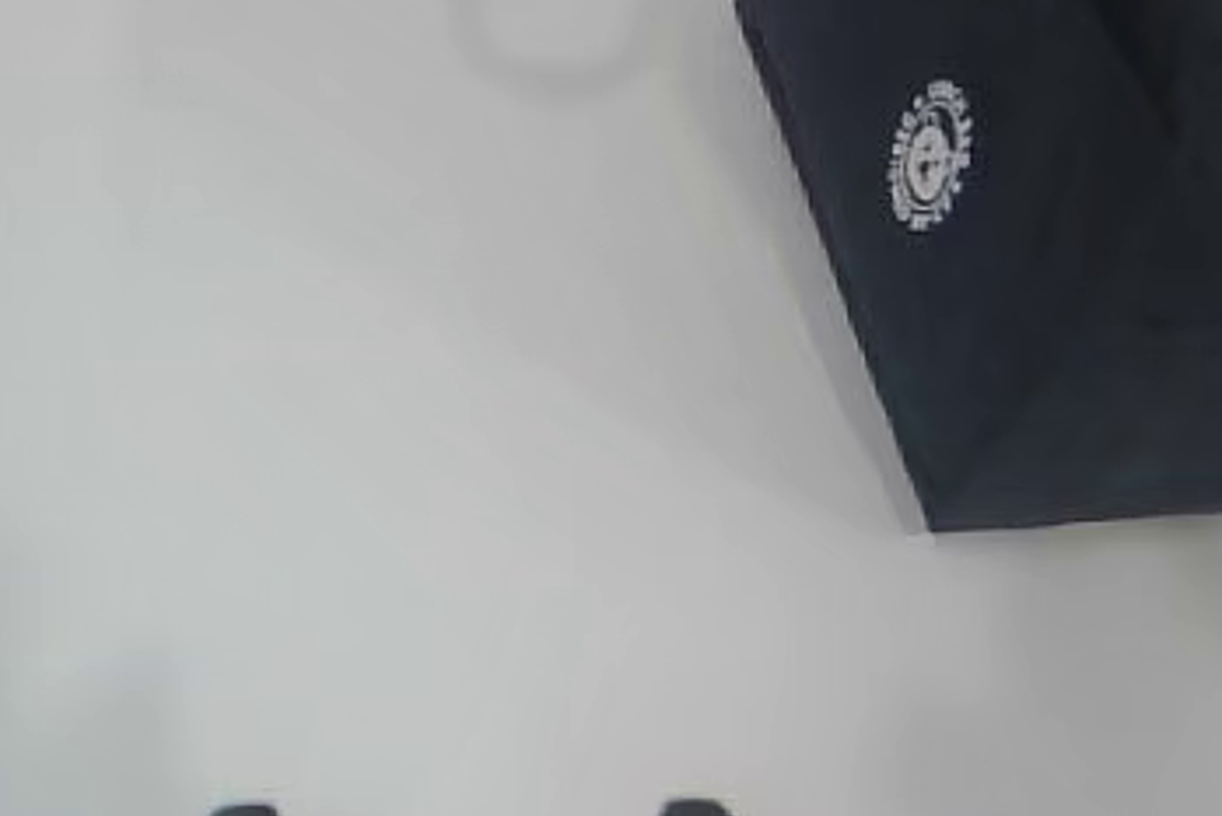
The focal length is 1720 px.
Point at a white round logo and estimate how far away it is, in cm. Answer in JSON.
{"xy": [933, 145], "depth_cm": 39.4}
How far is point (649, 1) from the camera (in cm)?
54.4
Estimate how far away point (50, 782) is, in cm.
38.9
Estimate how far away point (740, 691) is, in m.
0.393
